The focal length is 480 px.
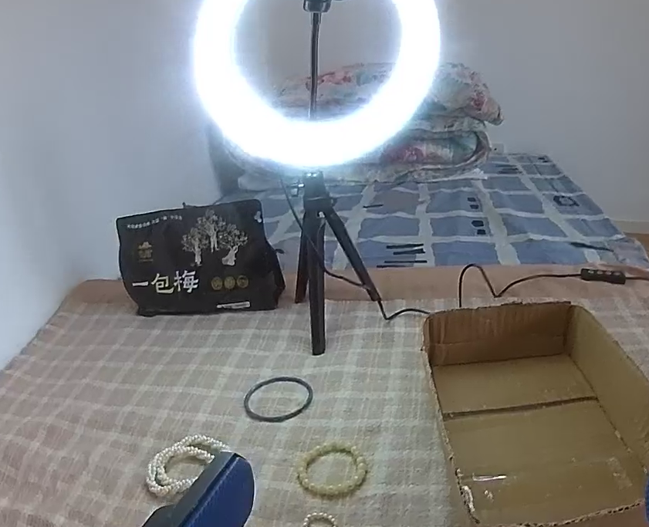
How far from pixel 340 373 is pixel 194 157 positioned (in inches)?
35.99

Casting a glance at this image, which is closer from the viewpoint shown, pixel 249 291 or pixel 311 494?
pixel 311 494

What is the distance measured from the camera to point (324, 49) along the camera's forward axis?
159.4 cm

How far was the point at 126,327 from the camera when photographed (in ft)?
2.137

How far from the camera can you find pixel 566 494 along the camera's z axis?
0.289 m

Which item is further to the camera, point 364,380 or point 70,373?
point 70,373

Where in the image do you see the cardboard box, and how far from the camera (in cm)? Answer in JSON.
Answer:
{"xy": [628, 390], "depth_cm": 33.1}

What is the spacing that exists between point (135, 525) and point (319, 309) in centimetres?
31.4

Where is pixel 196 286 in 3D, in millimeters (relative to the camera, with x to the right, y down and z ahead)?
(-180, 28, 648)

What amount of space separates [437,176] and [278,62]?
810mm

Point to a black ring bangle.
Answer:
(279, 397)

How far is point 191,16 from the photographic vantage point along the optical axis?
111.6 centimetres

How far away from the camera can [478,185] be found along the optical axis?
118.5cm

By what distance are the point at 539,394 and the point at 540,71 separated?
1463 mm

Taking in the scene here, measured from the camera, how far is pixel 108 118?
0.858m

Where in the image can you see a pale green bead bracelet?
(331, 467)

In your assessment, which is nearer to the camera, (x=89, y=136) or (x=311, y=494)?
(x=311, y=494)

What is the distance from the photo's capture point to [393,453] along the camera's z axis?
0.374m

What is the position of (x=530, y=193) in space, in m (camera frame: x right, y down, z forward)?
(0.510, -0.187, 1.113)

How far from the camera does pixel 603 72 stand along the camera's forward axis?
4.632 ft
